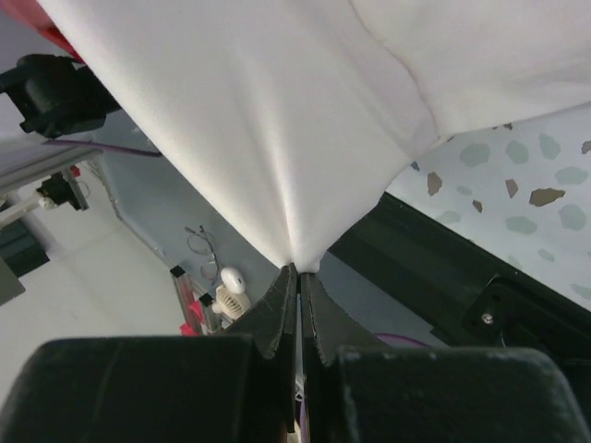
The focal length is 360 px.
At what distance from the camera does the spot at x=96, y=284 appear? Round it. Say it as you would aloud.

Three hundred twenty-five centimetres

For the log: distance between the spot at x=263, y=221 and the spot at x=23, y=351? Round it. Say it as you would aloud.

Three hundred fifty-six centimetres

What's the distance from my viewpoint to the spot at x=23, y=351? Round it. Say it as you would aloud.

Two hundred eighty-one centimetres

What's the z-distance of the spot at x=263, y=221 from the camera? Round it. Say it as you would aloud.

Sixteen centimetres

